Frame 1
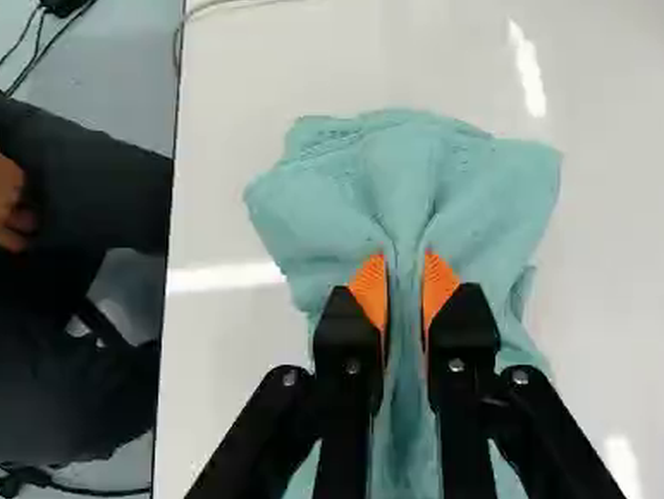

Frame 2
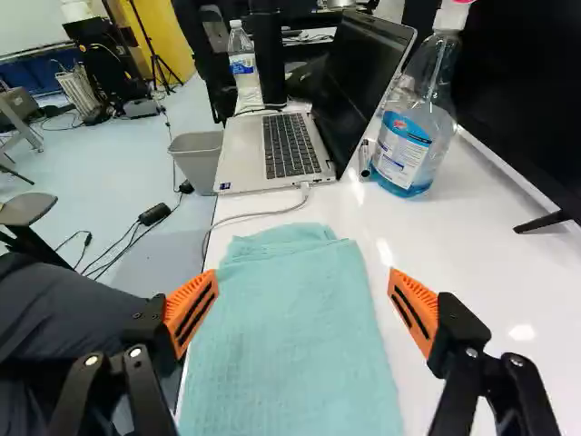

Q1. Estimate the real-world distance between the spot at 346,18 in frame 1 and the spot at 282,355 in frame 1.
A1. approx. 0.289m

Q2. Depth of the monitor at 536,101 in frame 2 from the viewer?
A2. approx. 0.291m

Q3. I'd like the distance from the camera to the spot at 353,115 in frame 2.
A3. approx. 0.367m

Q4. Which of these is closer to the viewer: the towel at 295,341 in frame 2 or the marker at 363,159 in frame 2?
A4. the towel

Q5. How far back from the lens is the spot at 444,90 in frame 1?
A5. approx. 0.326m

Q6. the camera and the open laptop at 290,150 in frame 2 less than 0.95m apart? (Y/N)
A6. Y

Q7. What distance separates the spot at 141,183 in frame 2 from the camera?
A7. approx. 1.757m

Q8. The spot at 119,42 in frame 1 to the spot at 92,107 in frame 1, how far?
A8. approx. 0.240m

